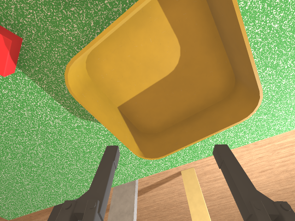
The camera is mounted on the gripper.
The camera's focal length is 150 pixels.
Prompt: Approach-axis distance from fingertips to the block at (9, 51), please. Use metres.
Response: 0.194 metres

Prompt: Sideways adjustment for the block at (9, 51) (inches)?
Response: 11.1 inches to the left

